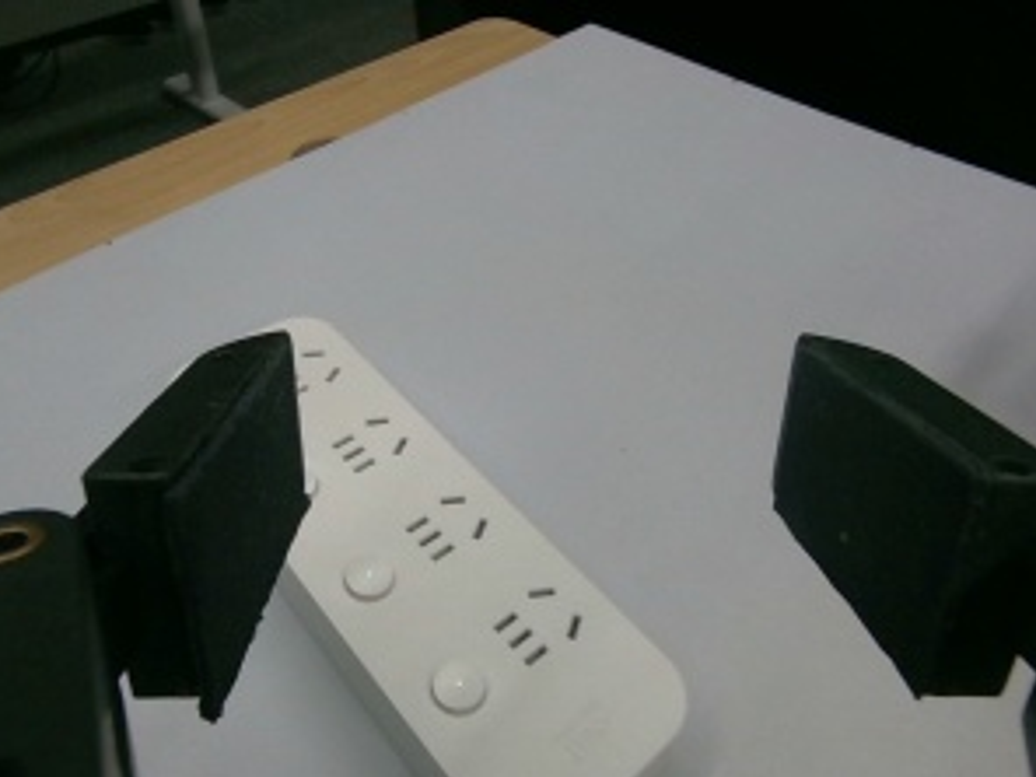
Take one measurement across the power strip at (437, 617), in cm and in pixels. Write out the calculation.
Actual size ≈ 7.1 cm
Endpoints: (359, 695), (530, 525)
Apparent size = √((530 - 359)² + (695 - 525)²) = 241 px
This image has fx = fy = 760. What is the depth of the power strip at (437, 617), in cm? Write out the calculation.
Distance from the camera = focal length × actual size / apparent size = 760 × 7.1 / 241 = 22.4 cm
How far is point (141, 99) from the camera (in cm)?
175.2
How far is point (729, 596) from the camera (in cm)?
25.9
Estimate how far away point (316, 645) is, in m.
0.242
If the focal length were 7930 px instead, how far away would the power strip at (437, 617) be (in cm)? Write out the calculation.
Distance from the camera = focal length × actual size / apparent size = 7930 × 7.1 / 241 = 233.6 cm
